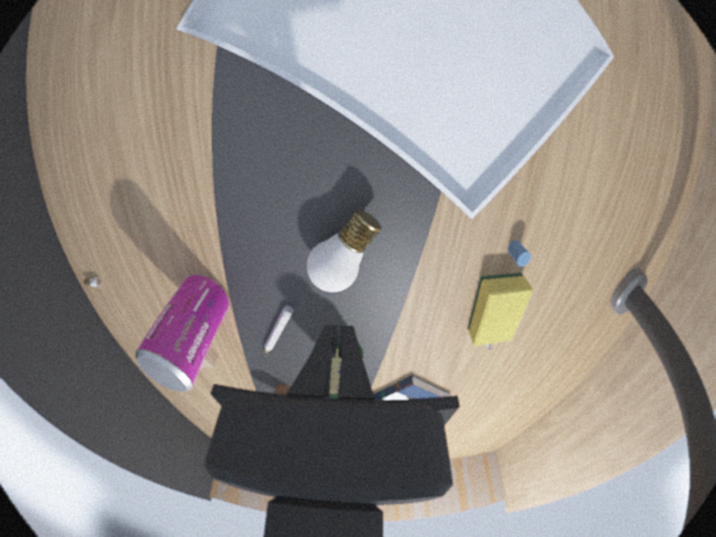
camera depth of the sponge located at (x=498, y=308): 24.7 centimetres
closer one (the pencil located at (x=278, y=328), the spot at (x=326, y=129)): the spot at (x=326, y=129)
the bulb located at (x=342, y=253) range from camera: 20.4 centimetres
the cap located at (x=519, y=253) depth (from camera): 21.9 centimetres
proximity winner the battery located at (x=92, y=282) vs the can located at (x=184, y=333): the can
measured distance the pencil located at (x=278, y=328) to the sponge located at (x=498, y=308): 25.3 centimetres
